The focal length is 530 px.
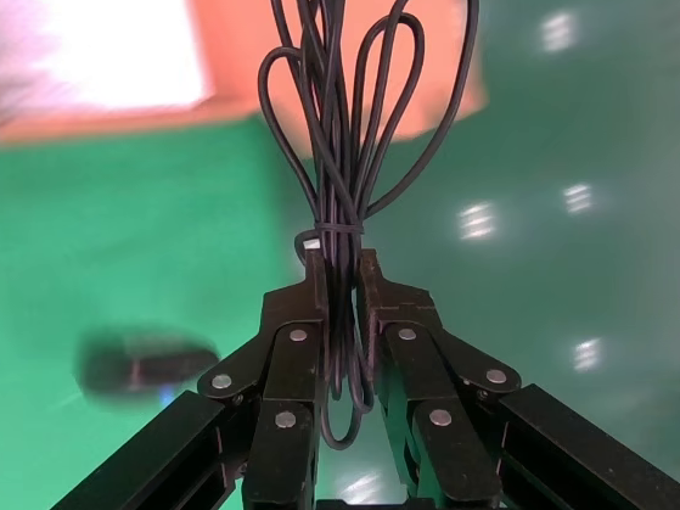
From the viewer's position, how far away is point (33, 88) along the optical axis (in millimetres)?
334

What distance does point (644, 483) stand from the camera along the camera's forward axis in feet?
0.258

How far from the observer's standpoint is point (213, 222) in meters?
0.423

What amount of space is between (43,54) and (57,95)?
2.7 centimetres

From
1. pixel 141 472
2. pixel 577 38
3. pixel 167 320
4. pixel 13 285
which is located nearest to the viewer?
pixel 141 472

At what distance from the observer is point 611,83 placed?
69.1 cm

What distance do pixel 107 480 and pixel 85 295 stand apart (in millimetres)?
316

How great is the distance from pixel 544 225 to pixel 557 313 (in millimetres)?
119

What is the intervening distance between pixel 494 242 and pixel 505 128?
0.413 ft

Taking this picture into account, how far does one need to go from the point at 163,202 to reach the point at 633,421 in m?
0.733

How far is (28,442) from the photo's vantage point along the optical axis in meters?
0.332

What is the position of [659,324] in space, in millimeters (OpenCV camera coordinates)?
(466, 102, 798)

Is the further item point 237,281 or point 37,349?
point 237,281

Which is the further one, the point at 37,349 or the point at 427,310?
the point at 37,349

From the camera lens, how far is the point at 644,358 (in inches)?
30.88

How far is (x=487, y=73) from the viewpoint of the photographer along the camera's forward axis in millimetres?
553

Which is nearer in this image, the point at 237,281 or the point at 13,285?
the point at 13,285

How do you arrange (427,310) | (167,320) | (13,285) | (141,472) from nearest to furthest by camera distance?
(141,472), (427,310), (13,285), (167,320)

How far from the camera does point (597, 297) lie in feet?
2.401

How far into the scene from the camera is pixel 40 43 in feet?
1.104

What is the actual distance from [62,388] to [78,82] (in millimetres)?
209

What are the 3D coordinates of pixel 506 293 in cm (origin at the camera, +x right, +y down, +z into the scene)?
(19.4, 4.6, 63.3)

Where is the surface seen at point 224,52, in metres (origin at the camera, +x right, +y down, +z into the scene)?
(-0.088, -0.152, 0.397)
